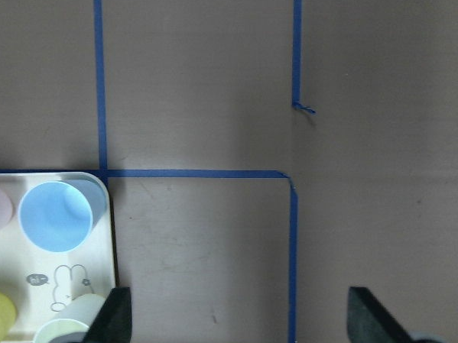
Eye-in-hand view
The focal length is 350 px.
the pale blue cup lateral offset relative to the gripper:
left 207 millimeters
forward gap from the gripper tips along the gripper's pointing direction to the pale blue cup:
274 millimeters
